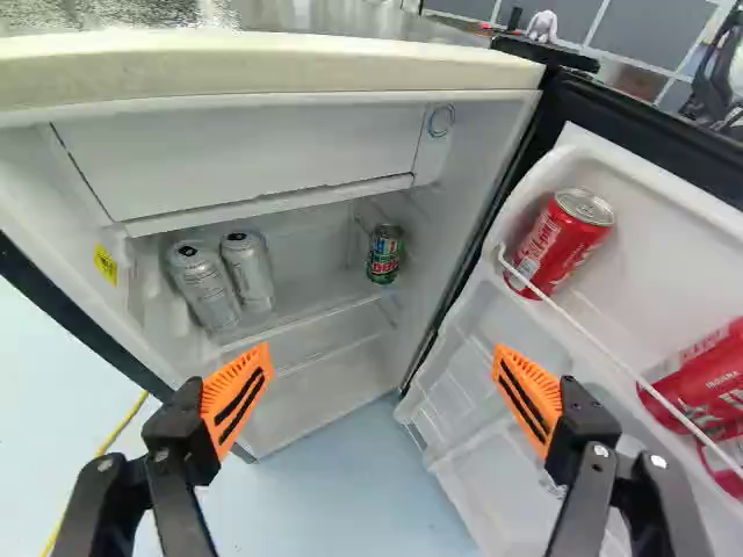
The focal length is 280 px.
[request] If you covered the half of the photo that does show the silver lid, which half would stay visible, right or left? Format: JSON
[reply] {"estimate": "left"}
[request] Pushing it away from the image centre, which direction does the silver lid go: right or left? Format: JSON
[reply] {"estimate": "right"}
